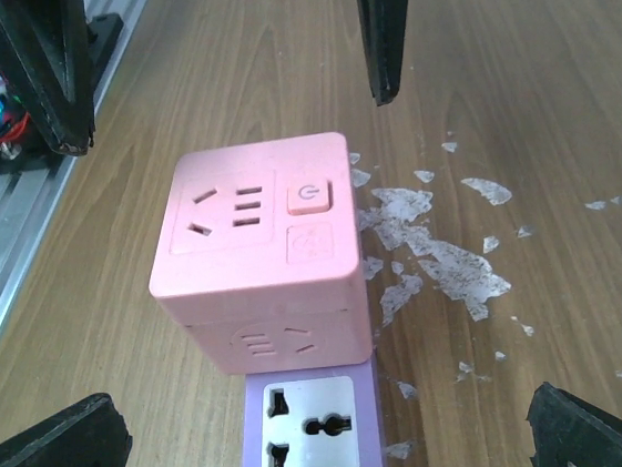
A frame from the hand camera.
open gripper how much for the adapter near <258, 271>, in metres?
0.058 meters

